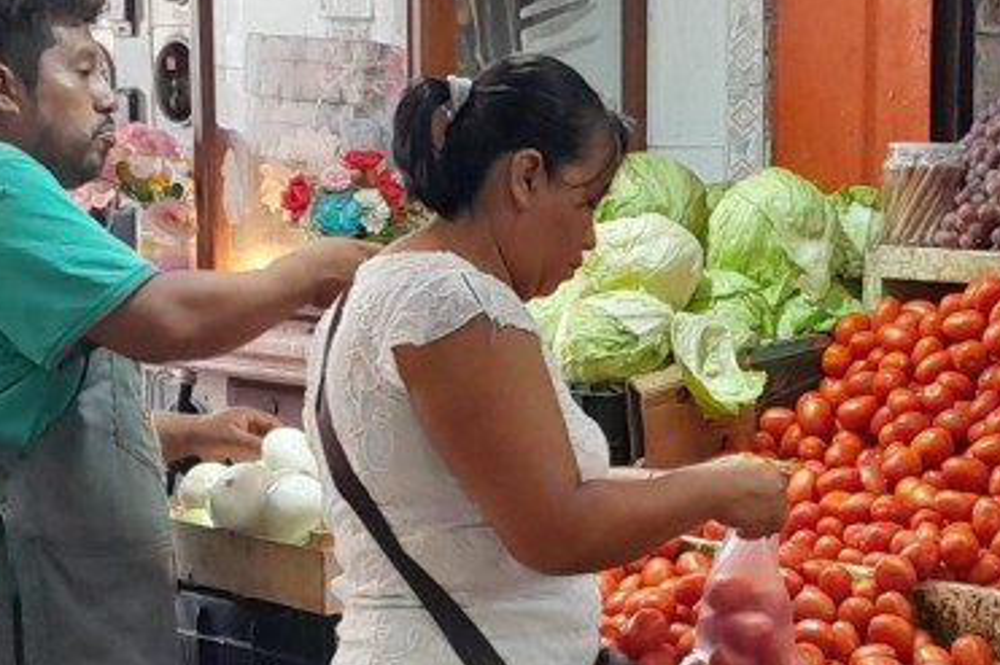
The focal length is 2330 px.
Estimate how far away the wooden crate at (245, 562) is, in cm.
398.0
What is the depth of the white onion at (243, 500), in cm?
393.4
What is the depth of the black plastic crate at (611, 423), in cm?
466.4
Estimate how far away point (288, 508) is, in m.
3.889
